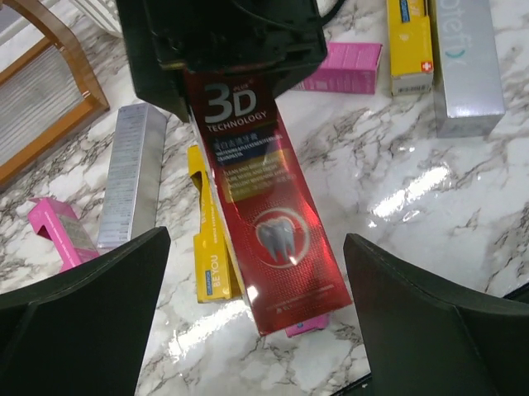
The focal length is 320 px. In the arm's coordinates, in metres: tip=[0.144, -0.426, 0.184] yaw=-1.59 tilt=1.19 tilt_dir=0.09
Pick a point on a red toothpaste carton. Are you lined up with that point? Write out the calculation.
Red toothpaste carton: at (289, 272)
Going straight down, the gripper lands at: (272, 253)
Offset right in the image ≈ 0.009 m
Offset up in the image ≈ -0.010 m
Image right, in the arm's axes = (cos(yaw), sin(yaw)) = (cos(-1.59), sin(-1.59)) = (-0.019, -1.000)
Image up, in the arm's axes = (-sin(yaw), cos(yaw)) = (1.000, -0.019)
Move = offset right × image right + offset up × image up = 0.009 × (-0.019, -1.000) + (-0.010) × (1.000, -0.019) = (-0.010, -0.009) m
Target = tip + move = (0.144, -0.426) + (-0.010, -0.009) = (0.134, -0.435) m
Distance to move = √((-0.010)² + (-0.009)²) = 0.013 m
Lined up (within 0.02 m)? 0.013 < 0.02, so yes
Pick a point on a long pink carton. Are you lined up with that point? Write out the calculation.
Long pink carton: at (348, 70)
Going straight down, the gripper lands at: (272, 253)
Offset right in the image ≈ 0.052 m
Offset up in the image ≈ 0.187 m
Image right, in the arm's axes = (cos(yaw), sin(yaw)) = (cos(-1.59), sin(-1.59)) = (-0.019, -1.000)
Image up, in the arm's axes = (-sin(yaw), cos(yaw)) = (1.000, -0.019)
Move = offset right × image right + offset up × image up = 0.052 × (-0.019, -1.000) + 0.187 × (1.000, -0.019) = (0.186, -0.056) m
Target = tip + move = (0.144, -0.426) + (0.186, -0.056) = (0.330, -0.482) m
Distance to move = √(0.186² + (-0.056)²) = 0.194 m
Lined up (within 0.02 m)? 0.194 ≥ 0.02, so no
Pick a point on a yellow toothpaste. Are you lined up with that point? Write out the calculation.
Yellow toothpaste: at (408, 20)
Going straight down, the gripper lands at: (272, 253)
Offset right in the image ≈ 0.114 m
Offset up in the image ≈ 0.234 m
Image right, in the arm's axes = (cos(yaw), sin(yaw)) = (cos(-1.59), sin(-1.59)) = (-0.019, -1.000)
Image up, in the arm's axes = (-sin(yaw), cos(yaw)) = (1.000, -0.019)
Move = offset right × image right + offset up × image up = 0.114 × (-0.019, -1.000) + 0.234 × (1.000, -0.019) = (0.232, -0.118) m
Target = tip + move = (0.144, -0.426) + (0.232, -0.118) = (0.376, -0.544) m
Distance to move = √(0.232² + (-0.118)²) = 0.260 m
Lined up (within 0.02 m)? 0.260 ≥ 0.02, so no
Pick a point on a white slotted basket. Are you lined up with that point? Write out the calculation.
White slotted basket: at (109, 22)
Going straight down, the gripper lands at: (272, 253)
Offset right in the image ≈ -0.239 m
Offset up in the image ≈ 0.319 m
Image right, in the arm's axes = (cos(yaw), sin(yaw)) = (cos(-1.59), sin(-1.59)) = (-0.019, -1.000)
Image up, in the arm's axes = (-sin(yaw), cos(yaw)) = (1.000, -0.019)
Move = offset right × image right + offset up × image up = -0.239 × (-0.019, -1.000) + 0.319 × (1.000, -0.019) = (0.324, 0.233) m
Target = tip + move = (0.144, -0.426) + (0.324, 0.233) = (0.468, -0.193) m
Distance to move = √(0.324² + 0.233²) = 0.399 m
Lined up (within 0.02 m)? 0.399 ≥ 0.02, so no
